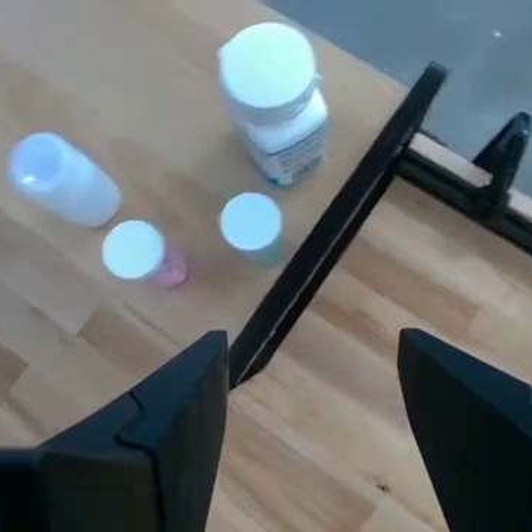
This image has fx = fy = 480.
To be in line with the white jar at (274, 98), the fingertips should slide 1.2 centimeters to the left.
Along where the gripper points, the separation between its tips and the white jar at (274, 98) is 11.1 centimeters.
